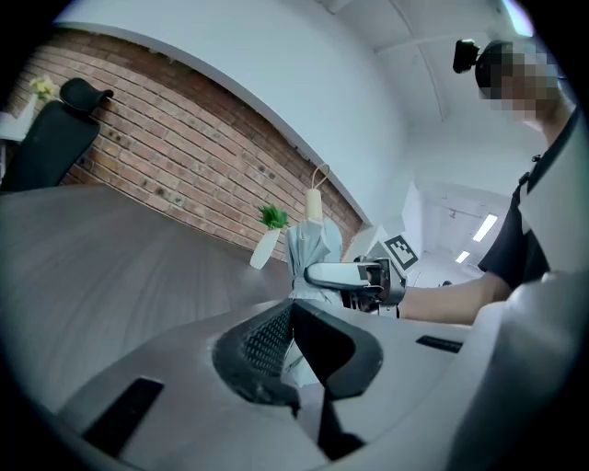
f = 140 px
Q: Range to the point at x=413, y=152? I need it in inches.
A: About 50.4in.
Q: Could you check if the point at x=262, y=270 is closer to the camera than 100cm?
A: yep
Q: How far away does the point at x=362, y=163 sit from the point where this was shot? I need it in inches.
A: Depth: 38.5in.
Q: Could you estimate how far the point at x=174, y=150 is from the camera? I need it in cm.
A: Maybe 47.3cm.
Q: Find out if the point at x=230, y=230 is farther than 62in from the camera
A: nope
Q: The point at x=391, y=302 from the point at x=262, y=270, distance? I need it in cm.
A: approx 56.2cm
